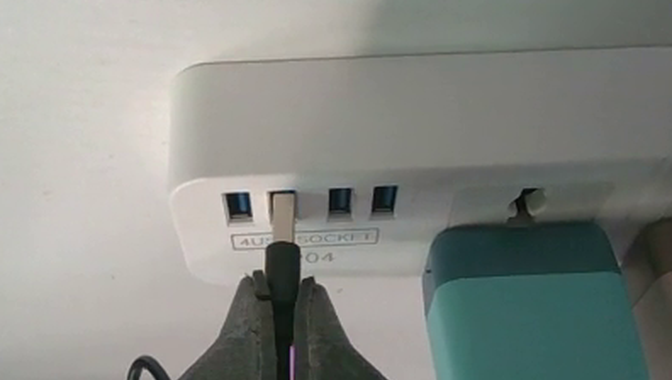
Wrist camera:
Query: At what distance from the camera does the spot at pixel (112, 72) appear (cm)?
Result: 16.2 cm.
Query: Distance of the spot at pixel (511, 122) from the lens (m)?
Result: 0.150 m.
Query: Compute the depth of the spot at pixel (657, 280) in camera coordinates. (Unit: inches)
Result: 6.4 in.
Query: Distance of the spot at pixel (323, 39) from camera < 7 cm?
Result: No.
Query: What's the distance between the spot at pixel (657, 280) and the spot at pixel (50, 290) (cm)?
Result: 19.0 cm.
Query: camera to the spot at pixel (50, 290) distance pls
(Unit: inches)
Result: 9.7 in.
